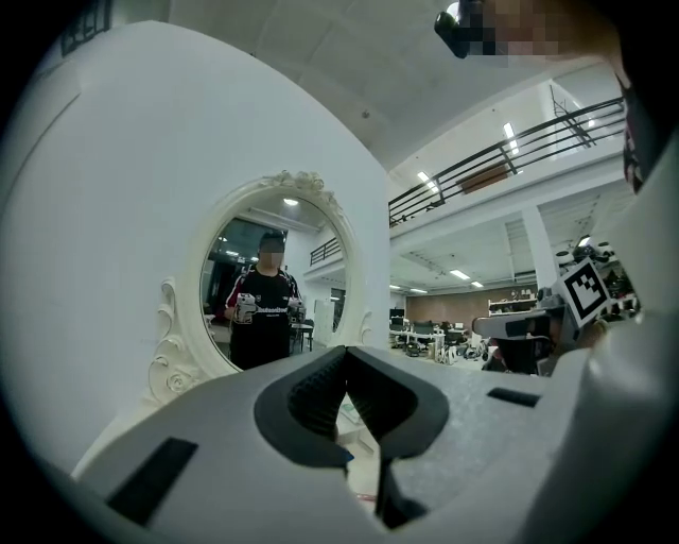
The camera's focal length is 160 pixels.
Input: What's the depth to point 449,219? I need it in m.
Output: 2.160 m.
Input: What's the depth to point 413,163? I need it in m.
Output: 3.764 m.
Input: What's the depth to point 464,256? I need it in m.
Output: 3.260 m.
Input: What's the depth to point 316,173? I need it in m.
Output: 0.506 m.
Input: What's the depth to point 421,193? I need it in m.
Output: 2.871 m.
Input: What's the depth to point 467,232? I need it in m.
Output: 2.064 m.
